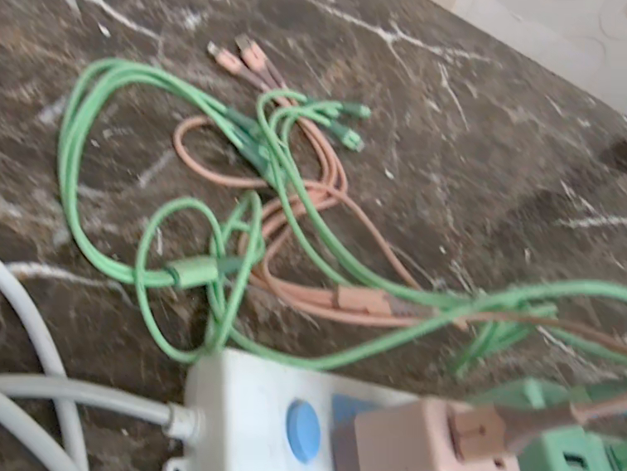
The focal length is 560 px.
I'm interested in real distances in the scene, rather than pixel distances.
distance between the spot at x=93, y=141 and the spot at x=70, y=314:
8.4 centimeters
Euclidean distance the spot at x=121, y=378 to the spot at x=63, y=415:
3.2 centimeters
the spot at x=320, y=415 vs the spot at x=63, y=415 farther:
The spot at x=320, y=415
more remote of the spot at x=403, y=44 and the spot at x=70, y=314:
The spot at x=403, y=44
